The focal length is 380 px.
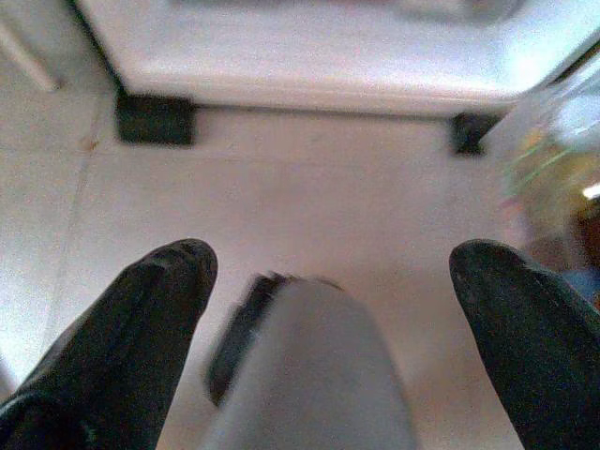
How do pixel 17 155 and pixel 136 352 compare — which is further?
pixel 17 155

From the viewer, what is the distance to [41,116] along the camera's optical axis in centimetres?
57.0

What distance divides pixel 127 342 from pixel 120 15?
511 millimetres

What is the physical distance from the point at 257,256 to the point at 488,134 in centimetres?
39.7

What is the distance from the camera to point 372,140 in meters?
0.599

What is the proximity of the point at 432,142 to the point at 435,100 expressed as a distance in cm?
7.8

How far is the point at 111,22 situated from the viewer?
1.447ft

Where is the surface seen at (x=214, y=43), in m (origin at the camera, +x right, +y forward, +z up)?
(-0.122, 0.516, 0.241)

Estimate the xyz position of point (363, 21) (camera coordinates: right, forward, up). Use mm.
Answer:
(84, 542, 285)

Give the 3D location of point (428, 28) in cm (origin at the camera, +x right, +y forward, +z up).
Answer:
(18.1, 55.1, 27.8)

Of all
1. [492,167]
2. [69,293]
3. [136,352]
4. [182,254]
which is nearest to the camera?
[136,352]

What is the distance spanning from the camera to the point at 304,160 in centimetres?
58.1

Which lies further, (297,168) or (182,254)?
(297,168)

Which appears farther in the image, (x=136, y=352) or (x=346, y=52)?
(x=346, y=52)

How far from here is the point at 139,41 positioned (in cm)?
49.3

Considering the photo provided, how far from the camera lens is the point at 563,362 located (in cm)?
6.3

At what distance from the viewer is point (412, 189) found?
1.916 feet

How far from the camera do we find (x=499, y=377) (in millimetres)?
80

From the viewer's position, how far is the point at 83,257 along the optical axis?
524mm

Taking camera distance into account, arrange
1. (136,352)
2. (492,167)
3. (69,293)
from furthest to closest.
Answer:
(492,167) → (69,293) → (136,352)

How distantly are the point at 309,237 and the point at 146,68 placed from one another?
318 mm

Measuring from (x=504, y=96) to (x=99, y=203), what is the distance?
595mm

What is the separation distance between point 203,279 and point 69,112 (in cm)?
60.6
